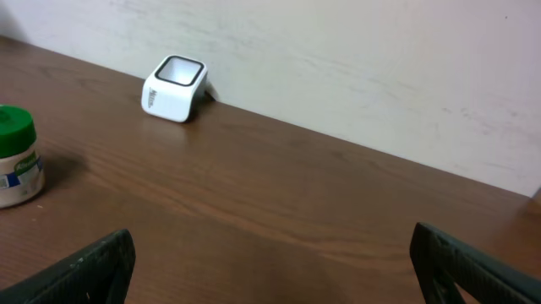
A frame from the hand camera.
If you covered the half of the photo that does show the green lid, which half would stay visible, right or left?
right
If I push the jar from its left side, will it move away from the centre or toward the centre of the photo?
toward the centre
